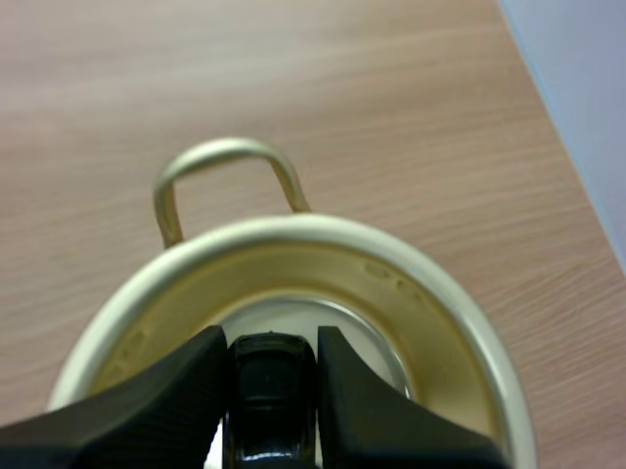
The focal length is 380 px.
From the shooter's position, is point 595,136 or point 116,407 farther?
point 595,136

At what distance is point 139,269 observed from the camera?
0.205m

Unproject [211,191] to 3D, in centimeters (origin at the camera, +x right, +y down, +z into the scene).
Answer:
(-6.1, -2.8, 22.1)

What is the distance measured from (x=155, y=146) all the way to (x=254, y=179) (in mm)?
63

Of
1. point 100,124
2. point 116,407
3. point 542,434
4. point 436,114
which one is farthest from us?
point 436,114

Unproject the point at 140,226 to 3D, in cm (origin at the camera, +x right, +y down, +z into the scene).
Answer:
(-9.8, -0.7, 21.2)

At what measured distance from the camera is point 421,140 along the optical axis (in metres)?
0.241

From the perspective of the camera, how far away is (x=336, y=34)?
0.260 meters

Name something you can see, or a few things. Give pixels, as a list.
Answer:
- car [271, 391]

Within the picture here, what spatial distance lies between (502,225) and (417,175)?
0.195ft

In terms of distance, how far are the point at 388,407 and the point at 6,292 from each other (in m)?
0.218

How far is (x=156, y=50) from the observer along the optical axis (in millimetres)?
245

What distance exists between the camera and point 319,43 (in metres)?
0.257

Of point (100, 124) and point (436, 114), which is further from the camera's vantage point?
point (436, 114)

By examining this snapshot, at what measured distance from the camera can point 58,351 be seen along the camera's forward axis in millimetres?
191

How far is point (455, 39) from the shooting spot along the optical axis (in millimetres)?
267

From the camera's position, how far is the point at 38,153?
21.9 cm

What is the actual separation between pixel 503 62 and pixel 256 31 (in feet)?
0.568
